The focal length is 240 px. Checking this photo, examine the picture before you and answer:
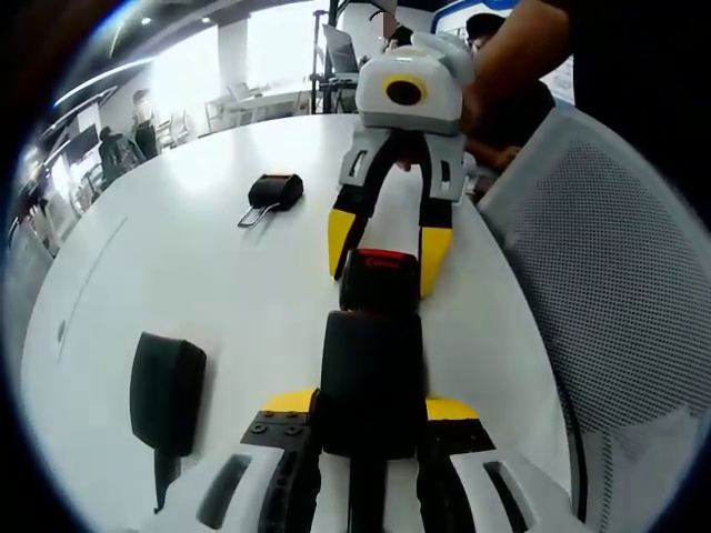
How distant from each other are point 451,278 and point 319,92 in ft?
5.70

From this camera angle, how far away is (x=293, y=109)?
1.99m

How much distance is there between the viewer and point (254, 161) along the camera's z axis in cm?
31.5

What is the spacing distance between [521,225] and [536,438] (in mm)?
208

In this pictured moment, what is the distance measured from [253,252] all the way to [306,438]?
16.5cm

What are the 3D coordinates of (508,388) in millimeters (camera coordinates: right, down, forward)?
(93, 68, 125)

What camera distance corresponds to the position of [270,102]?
1273 mm

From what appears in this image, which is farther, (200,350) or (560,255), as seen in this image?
(560,255)

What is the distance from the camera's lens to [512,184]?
21.4 centimetres

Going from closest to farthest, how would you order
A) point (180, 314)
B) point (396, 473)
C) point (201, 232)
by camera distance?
point (396, 473), point (180, 314), point (201, 232)

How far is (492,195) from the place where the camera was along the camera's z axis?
0.24m

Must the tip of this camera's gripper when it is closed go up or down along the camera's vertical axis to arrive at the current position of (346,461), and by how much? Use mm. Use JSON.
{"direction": "down", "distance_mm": 35}

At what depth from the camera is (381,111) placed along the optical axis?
134 mm

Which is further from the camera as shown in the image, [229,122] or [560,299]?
[229,122]

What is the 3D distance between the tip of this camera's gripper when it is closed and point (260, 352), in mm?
76

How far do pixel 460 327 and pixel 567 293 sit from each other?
0.393 feet

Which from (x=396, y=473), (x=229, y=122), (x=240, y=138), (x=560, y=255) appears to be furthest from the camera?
(x=229, y=122)

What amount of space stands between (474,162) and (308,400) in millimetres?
796

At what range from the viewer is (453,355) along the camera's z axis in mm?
140

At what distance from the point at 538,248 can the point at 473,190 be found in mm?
504

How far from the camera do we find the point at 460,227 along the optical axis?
222 millimetres

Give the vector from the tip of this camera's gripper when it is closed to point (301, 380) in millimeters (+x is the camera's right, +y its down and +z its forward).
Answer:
(-42, -3, 11)

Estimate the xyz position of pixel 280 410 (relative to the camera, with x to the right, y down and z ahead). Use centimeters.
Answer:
(-3.5, 5.1, 8.2)

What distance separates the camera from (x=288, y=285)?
0.548ft

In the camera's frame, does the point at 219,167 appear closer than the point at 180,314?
No

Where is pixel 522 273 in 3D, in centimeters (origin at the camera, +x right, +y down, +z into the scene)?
(16.4, -1.3, 21.0)

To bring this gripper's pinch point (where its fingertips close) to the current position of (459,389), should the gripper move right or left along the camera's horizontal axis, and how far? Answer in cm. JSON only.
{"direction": "right", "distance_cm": 5.2}
